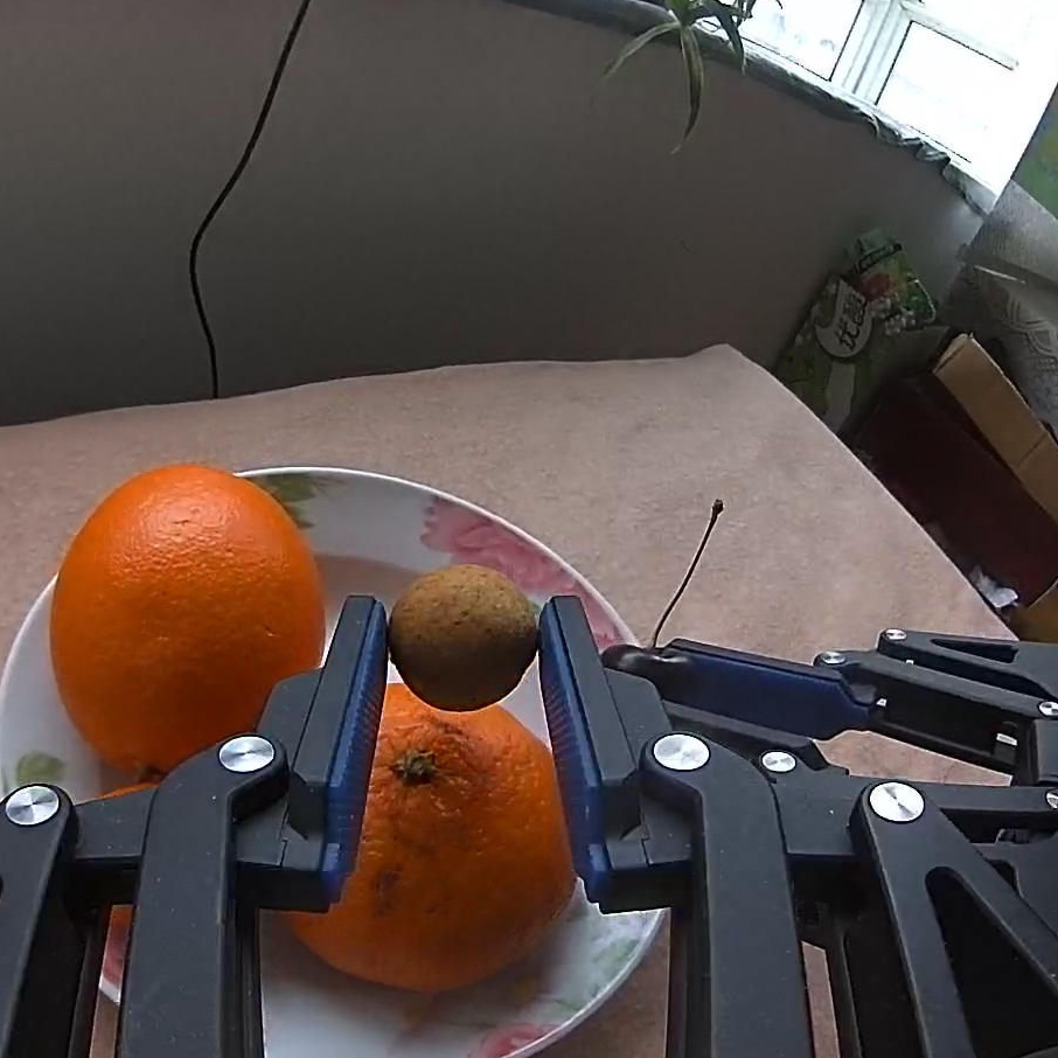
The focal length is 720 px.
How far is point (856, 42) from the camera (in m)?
1.57
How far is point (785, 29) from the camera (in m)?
1.48
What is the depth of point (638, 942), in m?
0.13
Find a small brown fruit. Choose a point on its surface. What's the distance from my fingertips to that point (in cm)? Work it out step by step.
Where the fingertips would meet: at (462, 620), depth ≈ 13.1 cm
Small brown fruit: at (461, 628), depth ≈ 11.6 cm
Ahead = object depth - fingertip depth = 11.6 - 13.1 = -1.5 cm
Right of the fingertips ≈ 0.0 cm
Down from the fingertips ≈ -0.2 cm
Distance = √(ahead² + right² + down²) = √((-1.5)² + 0.0² + (-0.2)²) = 1.5 cm
